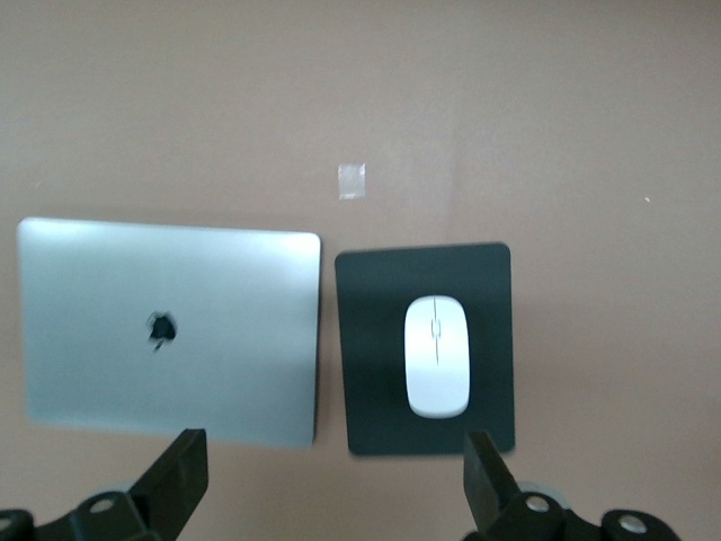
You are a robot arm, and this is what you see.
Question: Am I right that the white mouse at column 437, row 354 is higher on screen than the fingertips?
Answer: Yes.

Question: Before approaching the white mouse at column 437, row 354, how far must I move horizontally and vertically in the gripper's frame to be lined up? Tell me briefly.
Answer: Go 7.9 cm right and 3.3 cm down.

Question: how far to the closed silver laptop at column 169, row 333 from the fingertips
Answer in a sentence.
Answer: The closed silver laptop at column 169, row 333 is located 31.8 cm from the end effector's fingertips.

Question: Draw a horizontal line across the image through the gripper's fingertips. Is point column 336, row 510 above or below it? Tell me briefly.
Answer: Point column 336, row 510 appears below the gripper's fingertips in the image.

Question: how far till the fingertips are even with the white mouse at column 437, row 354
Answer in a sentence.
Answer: Ignoring sideways offset, the white mouse at column 437, row 354 is ahead of the fingertips along the gripper's axis by 24.4 cm.

